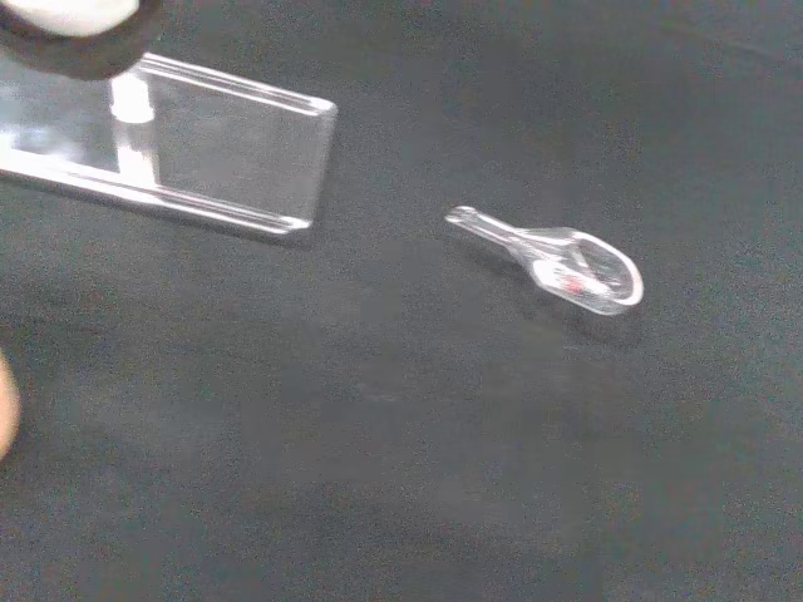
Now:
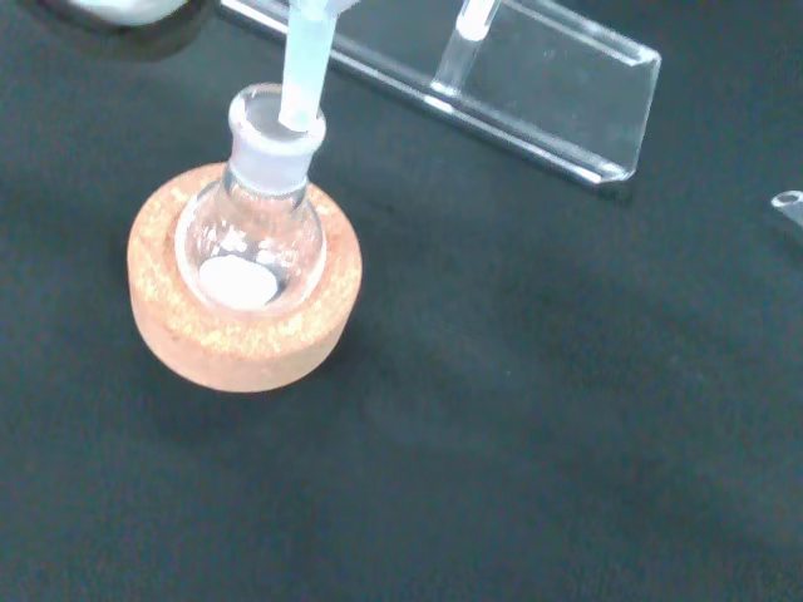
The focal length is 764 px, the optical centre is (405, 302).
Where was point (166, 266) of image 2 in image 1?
out of view
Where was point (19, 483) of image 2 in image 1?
out of view
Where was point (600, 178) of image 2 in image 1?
[283, 230]
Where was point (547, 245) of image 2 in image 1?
[230, 304]
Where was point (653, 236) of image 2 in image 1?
[338, 273]
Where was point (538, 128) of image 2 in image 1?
[216, 194]
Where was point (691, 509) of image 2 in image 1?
[380, 523]
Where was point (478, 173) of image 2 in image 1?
[155, 250]
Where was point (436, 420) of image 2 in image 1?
[113, 501]
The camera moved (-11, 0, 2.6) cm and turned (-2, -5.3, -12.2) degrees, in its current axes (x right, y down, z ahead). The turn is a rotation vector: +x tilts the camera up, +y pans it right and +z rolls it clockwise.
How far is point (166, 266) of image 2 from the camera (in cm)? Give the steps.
In image 1: out of view, so can't triangulate
Estimated depth ≈ 25.3 cm
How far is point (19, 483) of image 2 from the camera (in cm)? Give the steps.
In image 1: out of view, so can't triangulate
Estimated depth ≈ 23.8 cm
